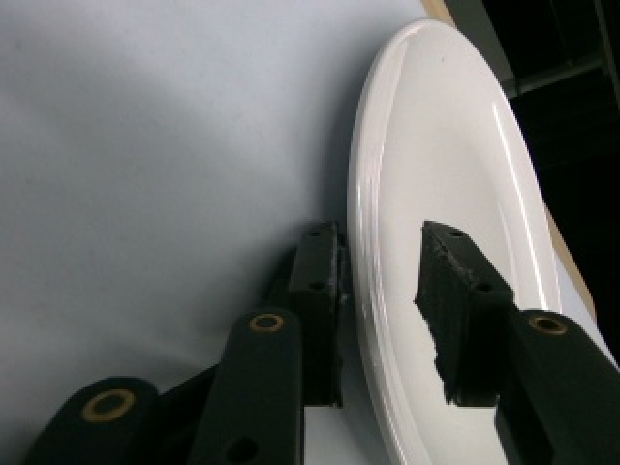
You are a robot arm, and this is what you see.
Prompt: Which is closer to where the photo was taken from, the surface at <433, 55> or the surface at <130, 167>? Answer in a sentence.
Response: I'd say the surface at <130, 167>.

Prompt: Is the plate @ <448, 146> less than 9.9 in away from where the picture was taken? Write 1 for yes and 0 for no.
Response: 1

Prompt: Quick one: depth of the surface at <388, 45>? Answer in a sentence.
Response: It's about 4.4 in away.

Prompt: dist the surface at <388, 45> to the plate @ <448, 146>? Tell me briefly.
Response: Looks like 3.1 in.

